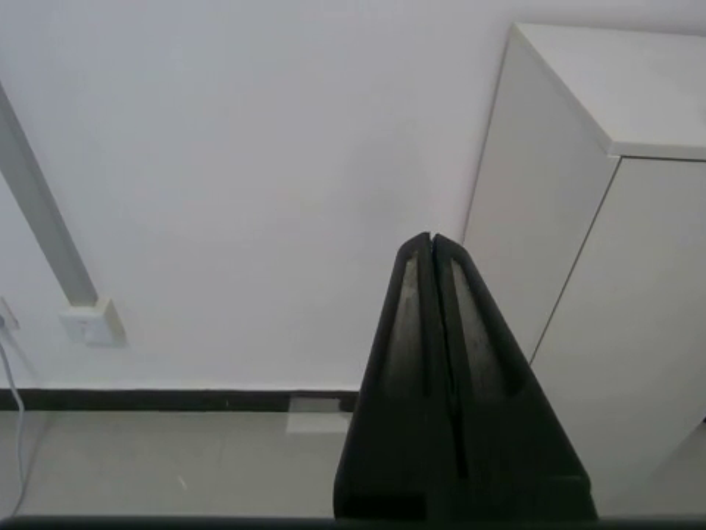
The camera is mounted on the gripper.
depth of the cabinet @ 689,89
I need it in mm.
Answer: approximately 320 mm
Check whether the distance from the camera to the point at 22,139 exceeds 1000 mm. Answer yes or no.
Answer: no
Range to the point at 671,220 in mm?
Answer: approximately 283 mm
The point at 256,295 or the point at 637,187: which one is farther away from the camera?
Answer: the point at 256,295
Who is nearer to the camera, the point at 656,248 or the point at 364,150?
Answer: the point at 656,248
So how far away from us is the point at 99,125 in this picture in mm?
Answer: approximately 533 mm
